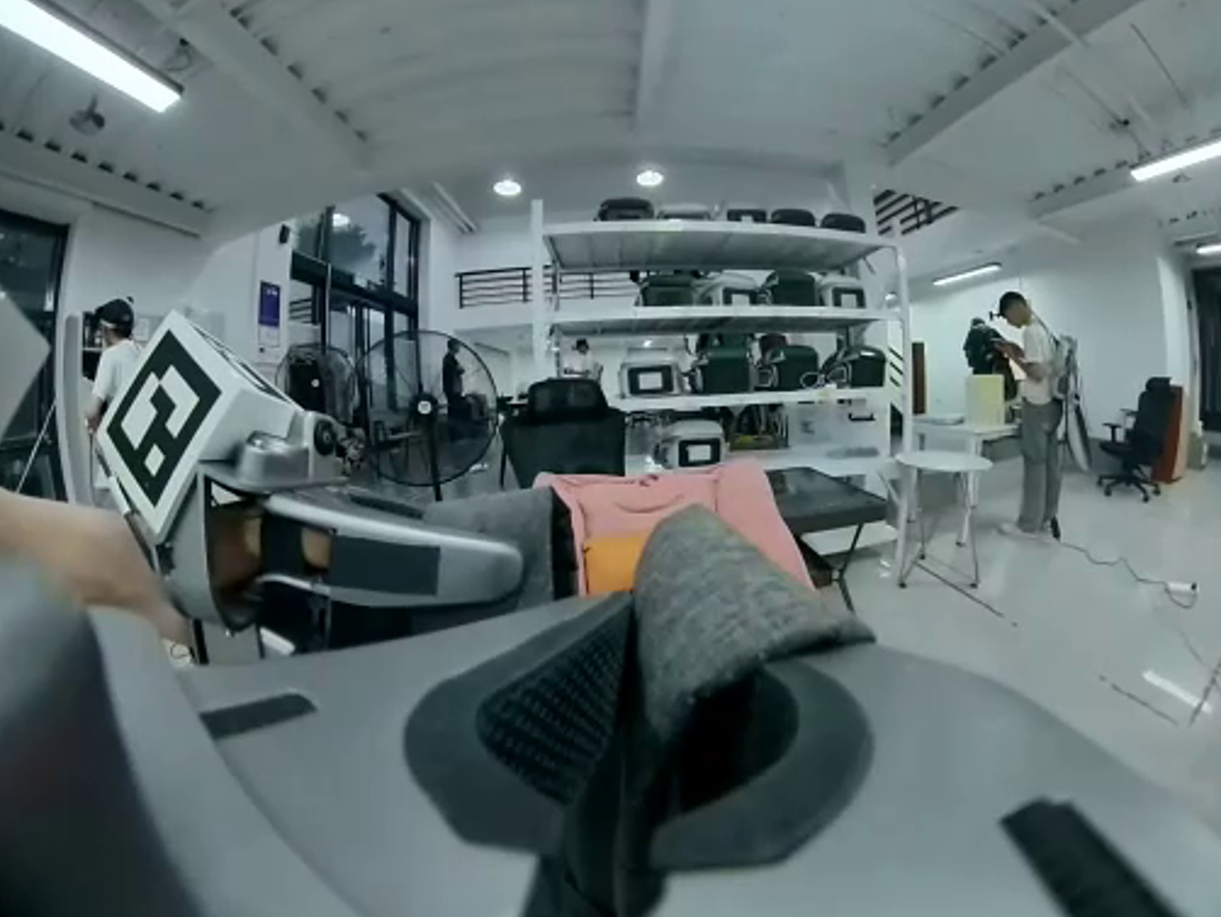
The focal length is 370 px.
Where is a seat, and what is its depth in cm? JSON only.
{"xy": [570, 426], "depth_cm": 153.8}
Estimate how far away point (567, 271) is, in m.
2.26
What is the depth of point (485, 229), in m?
6.96
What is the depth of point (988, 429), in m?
1.84
